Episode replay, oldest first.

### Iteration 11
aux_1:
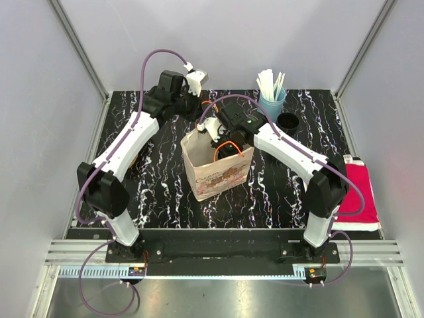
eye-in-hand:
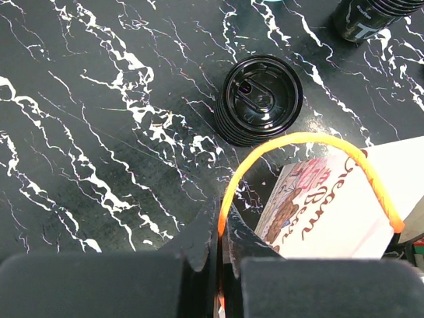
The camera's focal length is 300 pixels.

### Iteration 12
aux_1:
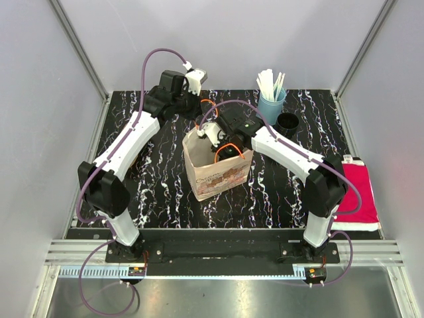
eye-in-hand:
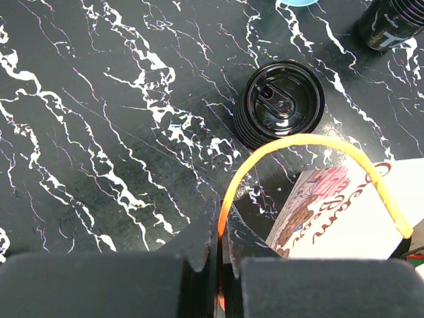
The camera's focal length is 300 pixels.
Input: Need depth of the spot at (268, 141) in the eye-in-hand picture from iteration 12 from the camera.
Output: around 33.7 cm
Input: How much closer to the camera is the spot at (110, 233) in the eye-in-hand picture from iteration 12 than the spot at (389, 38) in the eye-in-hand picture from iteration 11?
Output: 5.9 cm
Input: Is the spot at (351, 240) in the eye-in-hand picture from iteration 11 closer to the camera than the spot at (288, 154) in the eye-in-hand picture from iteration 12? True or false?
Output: true
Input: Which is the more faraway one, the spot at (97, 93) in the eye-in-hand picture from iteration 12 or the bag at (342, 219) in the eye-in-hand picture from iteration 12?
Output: the spot at (97, 93) in the eye-in-hand picture from iteration 12
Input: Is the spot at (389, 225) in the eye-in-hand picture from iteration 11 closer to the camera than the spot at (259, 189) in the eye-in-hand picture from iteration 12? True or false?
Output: true
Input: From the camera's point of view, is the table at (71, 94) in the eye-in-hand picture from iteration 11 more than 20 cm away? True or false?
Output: true
